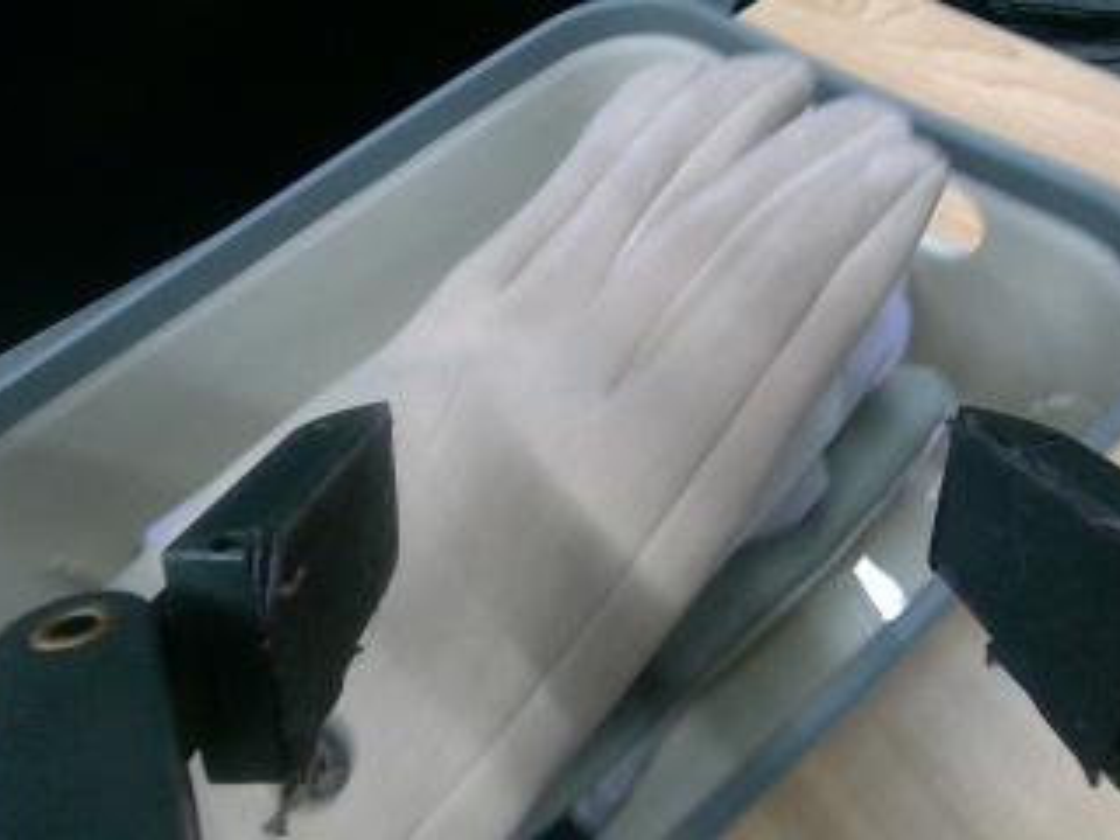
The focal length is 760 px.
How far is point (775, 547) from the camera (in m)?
0.176
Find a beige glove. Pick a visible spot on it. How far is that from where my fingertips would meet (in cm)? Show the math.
Where the fingertips would meet: at (649, 477), depth ≈ 11.2 cm
Beige glove: at (603, 376), depth ≈ 13.6 cm
Forward = object depth - fingertip depth = 13.6 - 11.2 = 2.4 cm
Right of the fingertips ≈ -0.6 cm
Down from the fingertips ≈ -1.6 cm
Distance = √(forward² + right² + down²) = √(2.4² + (-0.6)² + (-1.6)²) = 2.9 cm
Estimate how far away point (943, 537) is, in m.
0.096
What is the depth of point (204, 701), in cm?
6.9
